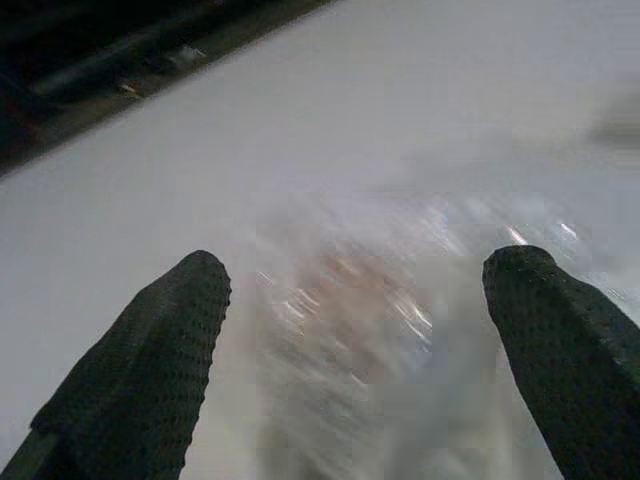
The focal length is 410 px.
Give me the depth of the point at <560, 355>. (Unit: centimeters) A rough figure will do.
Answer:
The point at <560, 355> lies at roughly 7 centimetres from the camera.
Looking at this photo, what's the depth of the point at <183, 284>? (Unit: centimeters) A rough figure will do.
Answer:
Seen from the camera, the point at <183, 284> lies at a depth of 8 centimetres.
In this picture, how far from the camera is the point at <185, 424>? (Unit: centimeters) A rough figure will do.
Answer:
Judging by eye, the point at <185, 424> is 7 centimetres from the camera.
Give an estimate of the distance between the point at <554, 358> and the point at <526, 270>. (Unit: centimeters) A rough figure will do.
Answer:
The real-world distance between the point at <554, 358> and the point at <526, 270> is approximately 2 centimetres.
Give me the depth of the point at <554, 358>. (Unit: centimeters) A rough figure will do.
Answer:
The picture puts the point at <554, 358> at a depth of 7 centimetres.
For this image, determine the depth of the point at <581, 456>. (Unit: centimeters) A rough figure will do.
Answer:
The camera's distance to the point at <581, 456> comes out to 7 centimetres.
